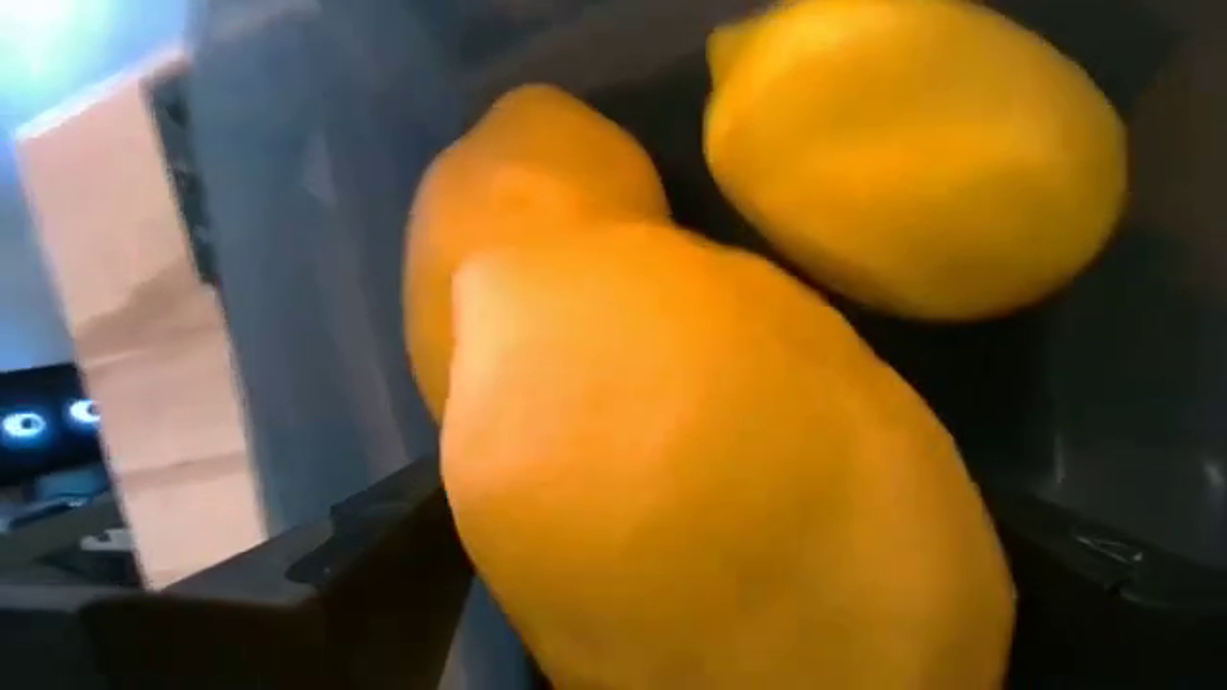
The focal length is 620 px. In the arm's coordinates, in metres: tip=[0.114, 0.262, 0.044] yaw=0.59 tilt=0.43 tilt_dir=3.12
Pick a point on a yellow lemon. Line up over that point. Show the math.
Yellow lemon: pixel (729, 478)
Where the gripper would land: (676, 459)
Error right in the picture ≈ 0.017 m
Error up in the picture ≈ 0.011 m (as if seen from straight overhead; perspective puts the point's pixel below the landing spot)
Picture right, in the arm's axes = (cos(yaw), sin(yaw)) = (cos(0.59), sin(0.59)) = (0.831, 0.556)
Picture up, in the arm's axes = (-sin(yaw), cos(yaw)) = (-0.556, 0.831)
Move = error right × picture right + error up × picture up = 0.017 × (0.831, 0.556) + 0.011 × (-0.556, 0.831) = (0.008, 0.019) m
New position = tip + move = (0.114, 0.262) + (0.008, 0.019) = (0.122, 0.281) m
Distance to move = √(0.008² + 0.019²) = 0.021 m
Lined up to begin with (within 0.02 m)? 0.021 ≥ 0.02, so no
